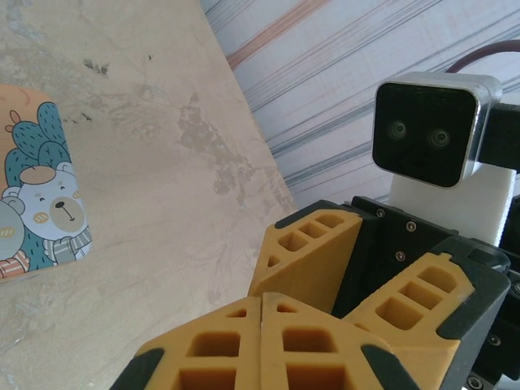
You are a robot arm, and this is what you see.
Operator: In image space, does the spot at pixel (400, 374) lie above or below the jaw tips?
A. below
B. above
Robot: A
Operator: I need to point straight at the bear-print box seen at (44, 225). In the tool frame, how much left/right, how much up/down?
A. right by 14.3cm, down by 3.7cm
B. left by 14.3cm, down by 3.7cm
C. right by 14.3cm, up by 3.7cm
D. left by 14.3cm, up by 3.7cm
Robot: B
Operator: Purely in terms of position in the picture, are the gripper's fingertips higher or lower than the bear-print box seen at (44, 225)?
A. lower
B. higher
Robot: A
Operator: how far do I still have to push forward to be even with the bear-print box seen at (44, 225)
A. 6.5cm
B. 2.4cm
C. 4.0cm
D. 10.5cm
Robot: D
